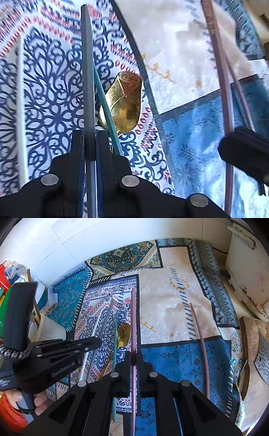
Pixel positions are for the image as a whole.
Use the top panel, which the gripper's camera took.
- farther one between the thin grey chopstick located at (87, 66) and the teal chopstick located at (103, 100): The teal chopstick
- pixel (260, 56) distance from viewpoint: 28 centimetres
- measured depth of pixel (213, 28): 12 centimetres
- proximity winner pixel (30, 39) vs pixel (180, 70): Pixel (30, 39)
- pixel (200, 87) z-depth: 22 centimetres
